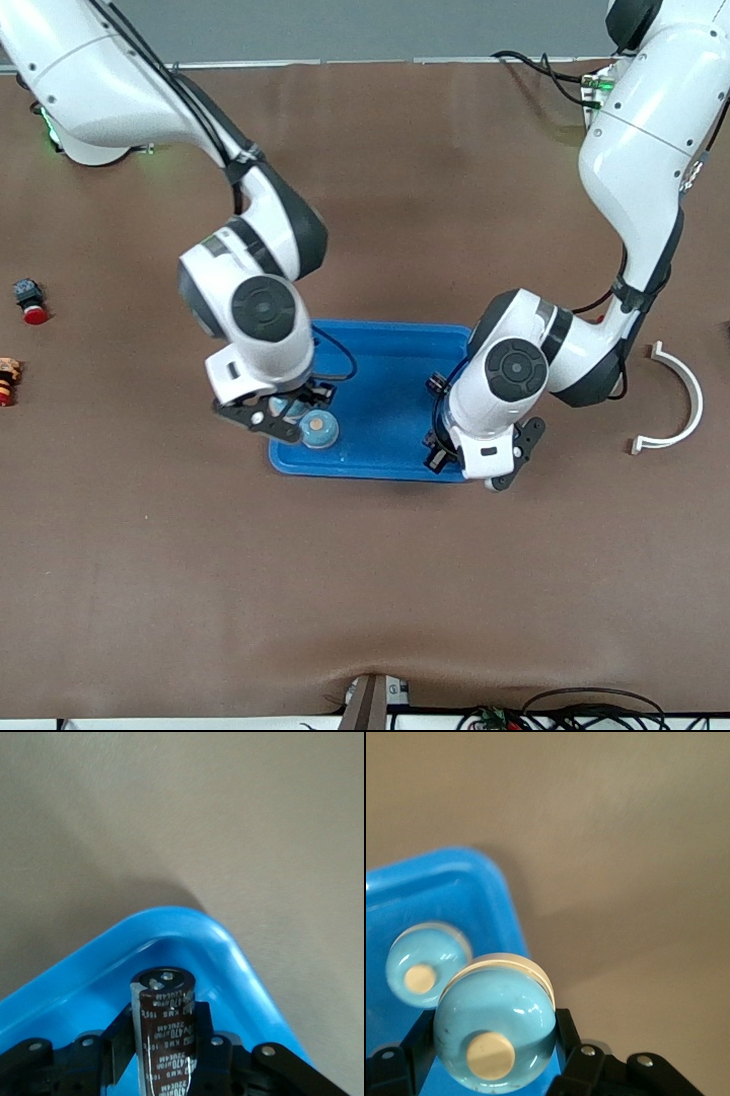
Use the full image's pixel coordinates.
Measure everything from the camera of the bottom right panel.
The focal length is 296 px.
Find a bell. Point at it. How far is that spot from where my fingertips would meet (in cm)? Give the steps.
Where the fingertips would meet: pixel (495, 1021), depth ≈ 16.4 cm
Bell: pixel (493, 1030), depth ≈ 12.0 cm
Forward = object depth - fingertip depth = 12.0 - 16.4 = -4.4 cm
Right of the fingertips ≈ 0.2 cm
Down from the fingertips ≈ -1.2 cm
Distance = √(forward² + right² + down²) = √((-4.4)² + 0.2² + (-1.2)²) = 4.6 cm
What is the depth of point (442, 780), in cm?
22.0
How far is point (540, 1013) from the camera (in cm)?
12.7
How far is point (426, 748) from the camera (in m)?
0.216
